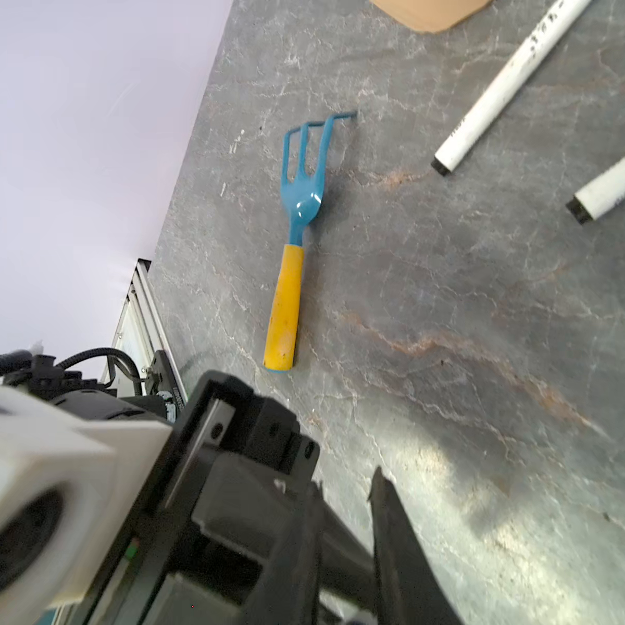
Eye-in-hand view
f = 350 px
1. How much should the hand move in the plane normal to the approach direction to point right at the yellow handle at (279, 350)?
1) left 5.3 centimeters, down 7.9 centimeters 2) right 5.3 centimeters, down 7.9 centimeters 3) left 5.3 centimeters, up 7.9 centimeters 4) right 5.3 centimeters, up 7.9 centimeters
1
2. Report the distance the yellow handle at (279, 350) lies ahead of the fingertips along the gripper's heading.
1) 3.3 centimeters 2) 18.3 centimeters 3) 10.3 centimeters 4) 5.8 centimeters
2
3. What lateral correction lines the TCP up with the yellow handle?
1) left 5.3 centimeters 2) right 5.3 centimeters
1
